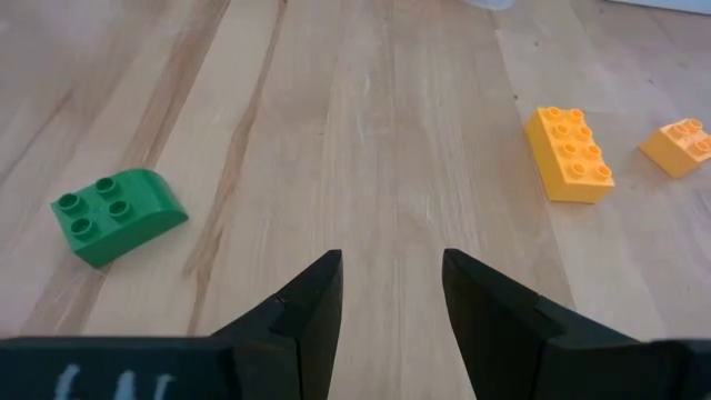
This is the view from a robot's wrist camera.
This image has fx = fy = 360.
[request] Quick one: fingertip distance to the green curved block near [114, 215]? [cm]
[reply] 12.2 centimeters
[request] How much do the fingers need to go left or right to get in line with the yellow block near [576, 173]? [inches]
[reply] right by 4.3 inches
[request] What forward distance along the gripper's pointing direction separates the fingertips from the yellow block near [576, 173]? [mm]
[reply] 94 millimeters
